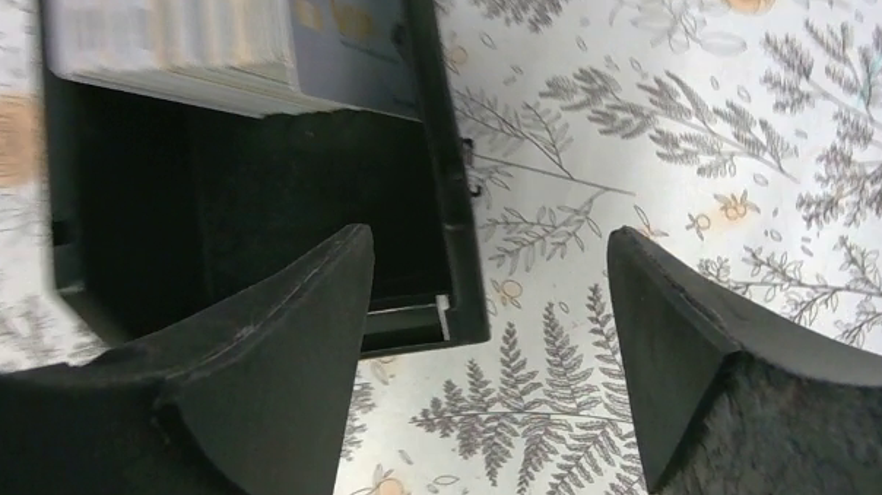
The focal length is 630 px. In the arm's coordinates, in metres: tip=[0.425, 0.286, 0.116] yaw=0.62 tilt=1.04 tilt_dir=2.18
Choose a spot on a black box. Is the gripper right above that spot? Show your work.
Black box: pixel (196, 194)
Where the gripper would land: (488, 251)
Offset right in the image ~ -0.118 m
Offset up in the image ~ 0.023 m
Image right, in the arm's axes = (cos(yaw), sin(yaw)) = (cos(0.62), sin(0.62)) = (0.814, 0.581)
Image up, in the arm's axes = (-sin(yaw), cos(yaw)) = (-0.581, 0.814)
Move = offset right * image right + offset up * image up = -0.118 * (0.814, 0.581) + 0.023 * (-0.581, 0.814) = (-0.109, -0.050) m
Goal = tip + move = (0.425, 0.286) + (-0.109, -0.050) = (0.316, 0.236) m
Distance to move = sqrt((-0.109)**2 + (-0.050)**2) = 0.120 m
Lined up (within 0.02 m)? 0.120 >= 0.02, so no
